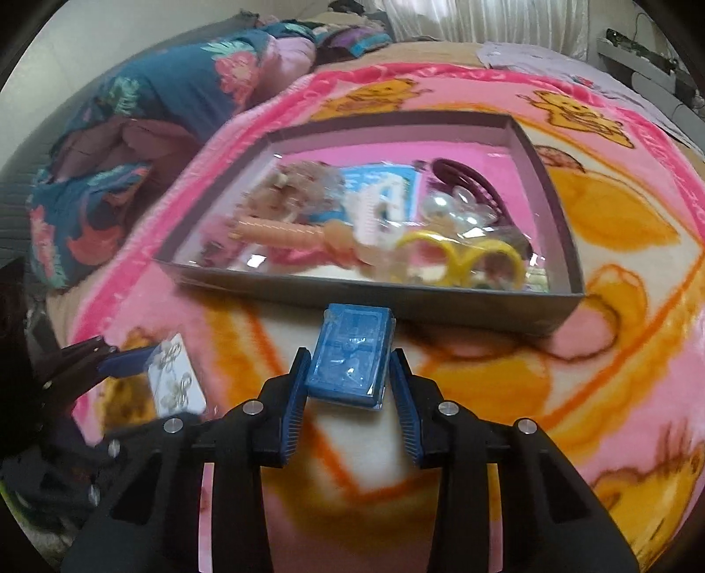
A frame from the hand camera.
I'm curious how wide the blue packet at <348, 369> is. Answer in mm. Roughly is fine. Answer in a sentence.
The breadth of the blue packet at <348, 369> is about 31 millimeters.
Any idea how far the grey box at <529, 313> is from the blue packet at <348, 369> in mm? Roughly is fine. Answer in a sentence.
A string stretched from the grey box at <529, 313> to the blue packet at <348, 369> would measure 88 millimeters.
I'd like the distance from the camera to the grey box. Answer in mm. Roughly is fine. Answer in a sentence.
Relative to the camera, the grey box sits at a depth of 107 millimeters.
